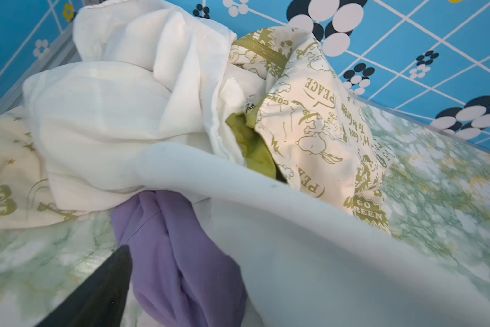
fingertips → the cream printed cloth near 311,126 (millimeters) = 183
fingertip approach offset of the lavender cloth near 189,291 (millimeters) = 69
the lavender cloth near 189,291 up/down offset (gripper frame) (millimeters) = 147 down
the lavender cloth near 189,291 side relative to gripper (left/right) = left
